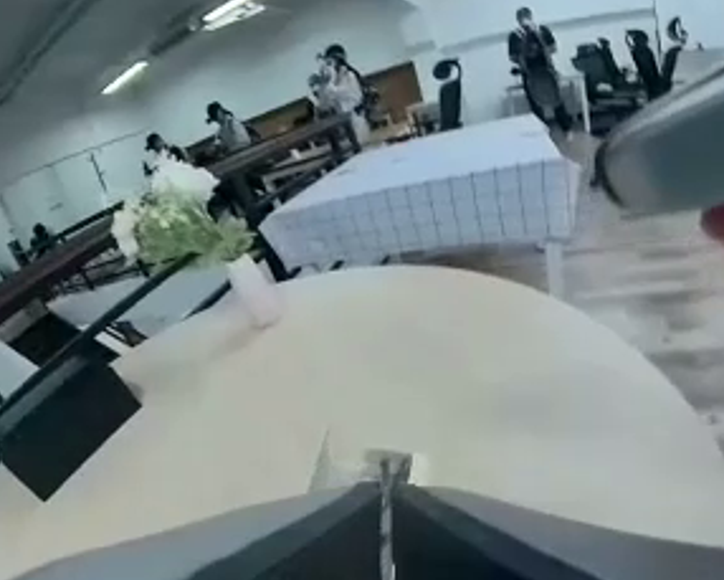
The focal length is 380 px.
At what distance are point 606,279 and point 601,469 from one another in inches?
69.33

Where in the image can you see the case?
[380, 472]

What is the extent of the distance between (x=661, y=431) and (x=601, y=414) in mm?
54

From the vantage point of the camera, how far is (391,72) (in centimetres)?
484.1

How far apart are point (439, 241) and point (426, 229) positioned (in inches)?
2.26

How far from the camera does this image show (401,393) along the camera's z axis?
1.304 ft

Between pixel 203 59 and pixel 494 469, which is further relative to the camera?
pixel 203 59

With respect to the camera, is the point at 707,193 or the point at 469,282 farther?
the point at 469,282

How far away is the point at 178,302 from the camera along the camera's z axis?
3.76m

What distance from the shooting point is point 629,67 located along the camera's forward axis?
396.5 cm

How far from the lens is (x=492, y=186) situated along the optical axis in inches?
40.77

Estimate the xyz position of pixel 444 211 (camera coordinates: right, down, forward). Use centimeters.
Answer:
(24.6, -23.8, 112.1)

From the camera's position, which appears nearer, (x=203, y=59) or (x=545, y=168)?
(x=545, y=168)

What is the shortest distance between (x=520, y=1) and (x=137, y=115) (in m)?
5.88

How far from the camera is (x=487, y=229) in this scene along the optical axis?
43.56 inches

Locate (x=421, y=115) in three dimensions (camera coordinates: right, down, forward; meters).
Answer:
(0.736, -2.229, 4.579)

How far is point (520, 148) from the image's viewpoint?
1134 mm

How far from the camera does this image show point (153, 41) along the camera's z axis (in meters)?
4.38
